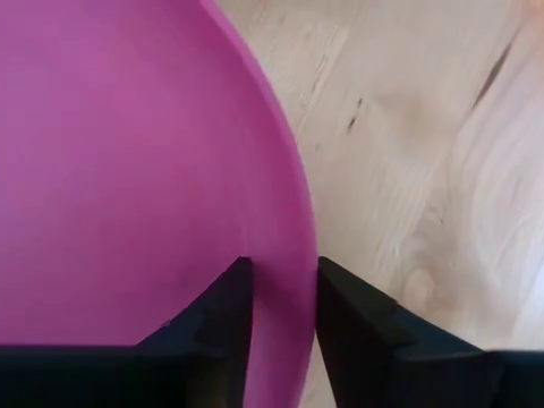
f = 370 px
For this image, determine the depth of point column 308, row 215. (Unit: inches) From the lens, point column 308, row 215 is about 3.9 in away.
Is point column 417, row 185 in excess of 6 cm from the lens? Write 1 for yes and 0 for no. 1
